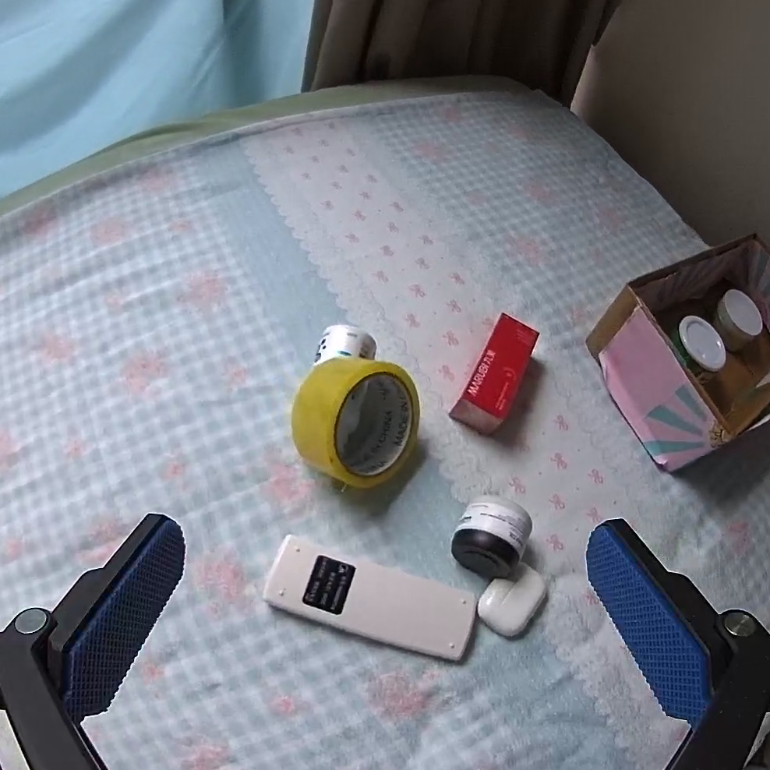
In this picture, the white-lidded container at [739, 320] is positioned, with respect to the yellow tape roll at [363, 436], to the right.
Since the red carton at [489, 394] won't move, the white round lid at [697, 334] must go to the left in the image to meet it.
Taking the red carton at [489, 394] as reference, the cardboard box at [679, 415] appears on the right side in the photo.
